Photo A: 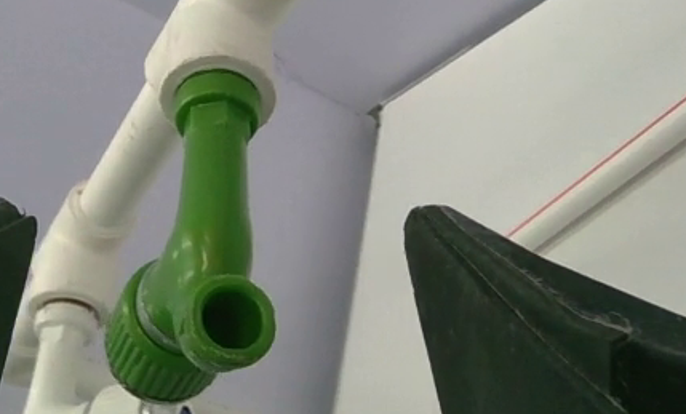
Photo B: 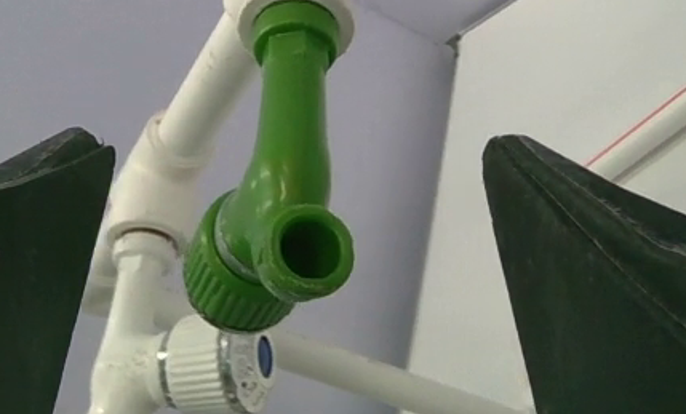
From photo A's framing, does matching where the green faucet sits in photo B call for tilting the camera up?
no

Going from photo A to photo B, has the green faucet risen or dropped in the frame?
risen

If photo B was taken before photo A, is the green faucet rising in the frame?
no

